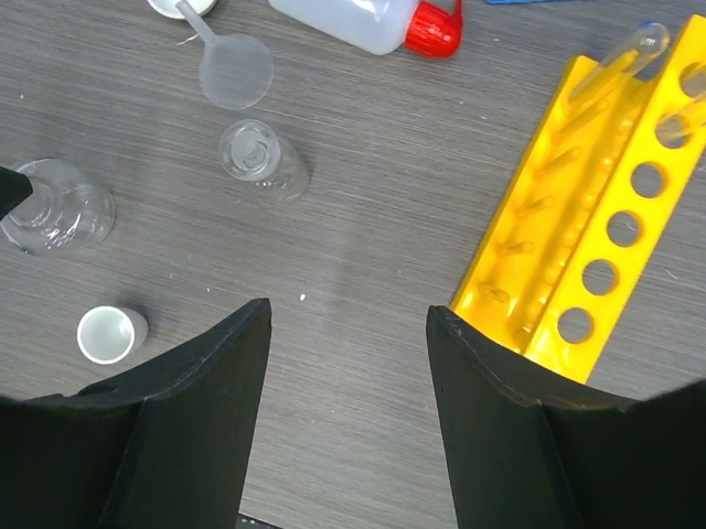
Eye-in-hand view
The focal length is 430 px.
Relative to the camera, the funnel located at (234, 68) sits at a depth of 362mm.
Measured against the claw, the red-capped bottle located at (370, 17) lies right.
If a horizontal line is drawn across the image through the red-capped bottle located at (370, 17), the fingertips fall below it.
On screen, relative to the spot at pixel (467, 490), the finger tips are higher.
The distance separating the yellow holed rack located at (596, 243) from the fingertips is 178mm.
